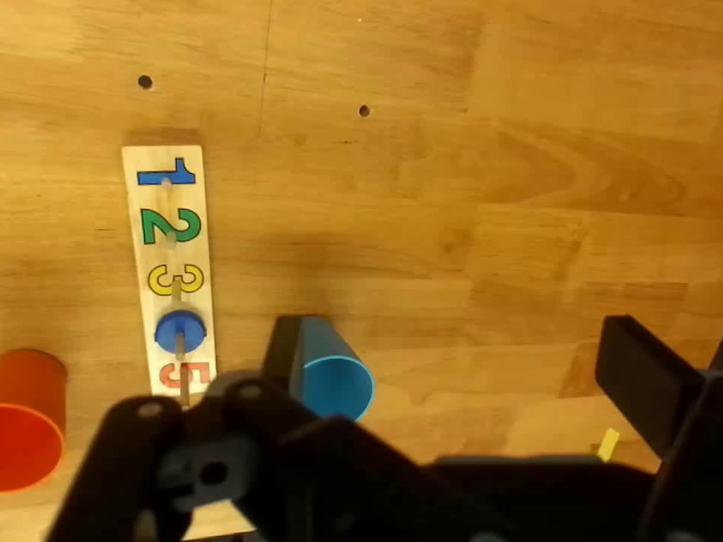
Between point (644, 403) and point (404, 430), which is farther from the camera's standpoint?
point (404, 430)

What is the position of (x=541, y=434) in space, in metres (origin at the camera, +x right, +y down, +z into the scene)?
(0.213, 0.194, 0.656)

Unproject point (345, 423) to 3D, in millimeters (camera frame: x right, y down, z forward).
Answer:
(-3, 27, 96)

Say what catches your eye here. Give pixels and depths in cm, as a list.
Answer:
- blue disc [166,330]: 43.4 cm
- blue cup [337,384]: 46.1 cm
- numbered peg board [190,253]: 42.8 cm
- orange cup [4,436]: 42.0 cm

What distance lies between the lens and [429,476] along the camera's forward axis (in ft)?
0.273

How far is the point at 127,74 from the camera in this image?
369mm

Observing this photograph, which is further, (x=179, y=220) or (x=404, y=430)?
(x=404, y=430)

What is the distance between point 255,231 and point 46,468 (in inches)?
9.09

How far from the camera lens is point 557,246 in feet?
1.773

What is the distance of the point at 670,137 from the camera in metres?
0.525

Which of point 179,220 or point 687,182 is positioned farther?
point 687,182

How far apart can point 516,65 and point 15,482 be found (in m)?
0.494

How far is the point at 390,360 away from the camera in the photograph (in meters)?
0.540

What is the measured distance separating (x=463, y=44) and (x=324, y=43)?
0.111m

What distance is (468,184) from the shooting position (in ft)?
1.583

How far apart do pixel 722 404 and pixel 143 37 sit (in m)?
0.378

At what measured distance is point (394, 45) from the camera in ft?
1.360

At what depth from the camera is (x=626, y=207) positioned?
0.545 meters
